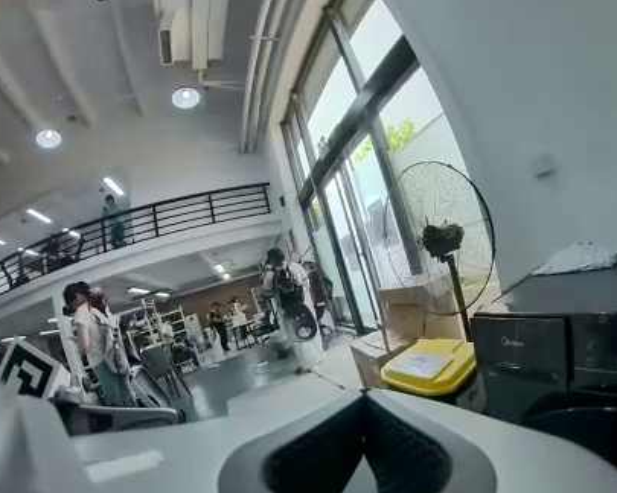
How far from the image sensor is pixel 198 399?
272.2cm

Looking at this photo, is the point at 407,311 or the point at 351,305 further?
the point at 351,305

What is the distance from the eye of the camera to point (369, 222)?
2720 mm

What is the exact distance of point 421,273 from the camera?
1950 millimetres

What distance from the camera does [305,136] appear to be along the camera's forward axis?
407.1 centimetres

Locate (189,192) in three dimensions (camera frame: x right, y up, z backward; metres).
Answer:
(-2.778, 1.281, -5.322)

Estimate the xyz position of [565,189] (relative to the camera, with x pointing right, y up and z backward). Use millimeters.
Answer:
(1047, 298, -588)

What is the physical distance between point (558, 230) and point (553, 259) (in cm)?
37.5

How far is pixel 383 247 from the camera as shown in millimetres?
2537

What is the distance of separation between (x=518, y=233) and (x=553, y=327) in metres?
0.91

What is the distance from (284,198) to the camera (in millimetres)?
4937

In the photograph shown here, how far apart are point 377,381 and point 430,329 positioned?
49.8 centimetres

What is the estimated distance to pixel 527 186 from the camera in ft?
2.49

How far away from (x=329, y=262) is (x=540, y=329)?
3862 mm

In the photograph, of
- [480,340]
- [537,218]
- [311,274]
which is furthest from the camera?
[311,274]

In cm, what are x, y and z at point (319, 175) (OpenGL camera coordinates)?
(14.8, 113.5, -368.3)

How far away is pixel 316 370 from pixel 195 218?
4371mm

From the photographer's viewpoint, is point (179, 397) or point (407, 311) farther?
point (179, 397)

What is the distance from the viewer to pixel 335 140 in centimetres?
293.1

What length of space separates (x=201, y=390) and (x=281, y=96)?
5308mm

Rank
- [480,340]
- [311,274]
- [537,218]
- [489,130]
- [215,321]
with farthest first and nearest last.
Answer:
[215,321], [311,274], [489,130], [537,218], [480,340]

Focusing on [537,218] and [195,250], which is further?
[195,250]

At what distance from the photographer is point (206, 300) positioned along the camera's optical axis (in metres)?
6.58
